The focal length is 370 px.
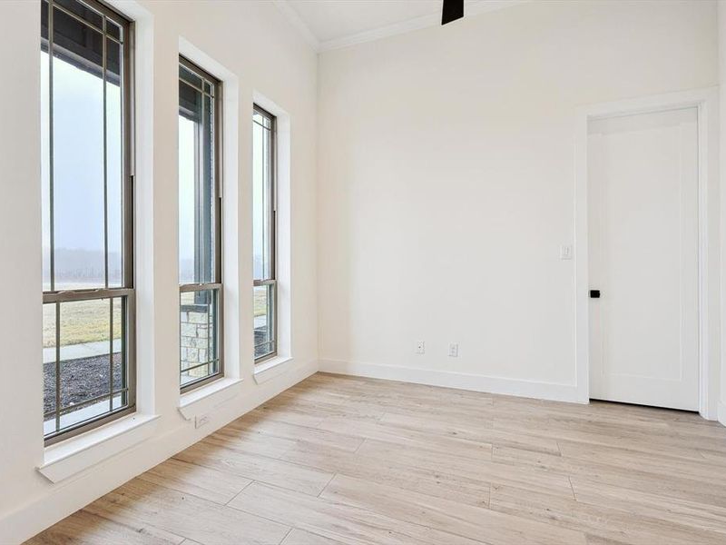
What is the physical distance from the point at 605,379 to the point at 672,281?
0.95m

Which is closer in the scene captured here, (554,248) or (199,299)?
(199,299)

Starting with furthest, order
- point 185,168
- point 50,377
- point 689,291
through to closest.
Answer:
point 689,291, point 185,168, point 50,377

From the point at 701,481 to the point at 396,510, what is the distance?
169 centimetres

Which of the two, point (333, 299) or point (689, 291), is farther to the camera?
point (333, 299)

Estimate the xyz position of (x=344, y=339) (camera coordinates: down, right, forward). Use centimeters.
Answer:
(72, -21, 399)

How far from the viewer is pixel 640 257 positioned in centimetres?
313

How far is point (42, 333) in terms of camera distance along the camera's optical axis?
1.58 meters

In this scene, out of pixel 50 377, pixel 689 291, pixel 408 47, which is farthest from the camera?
pixel 408 47

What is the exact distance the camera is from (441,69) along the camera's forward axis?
361cm

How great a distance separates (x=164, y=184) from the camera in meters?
2.19

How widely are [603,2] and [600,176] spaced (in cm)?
141

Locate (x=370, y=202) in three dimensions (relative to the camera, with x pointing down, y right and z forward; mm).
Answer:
(-741, 75, 3886)

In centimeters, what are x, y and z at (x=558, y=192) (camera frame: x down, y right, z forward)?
(-69, 168, 325)

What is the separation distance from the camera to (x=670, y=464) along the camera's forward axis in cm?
223

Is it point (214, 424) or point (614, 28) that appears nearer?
point (214, 424)

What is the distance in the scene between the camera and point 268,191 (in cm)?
356

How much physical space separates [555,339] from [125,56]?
12.3 feet

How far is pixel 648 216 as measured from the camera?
311cm

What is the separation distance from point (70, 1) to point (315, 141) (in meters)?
2.42

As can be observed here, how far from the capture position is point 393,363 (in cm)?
381

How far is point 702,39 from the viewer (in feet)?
9.54

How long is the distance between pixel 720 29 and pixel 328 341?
13.7 feet
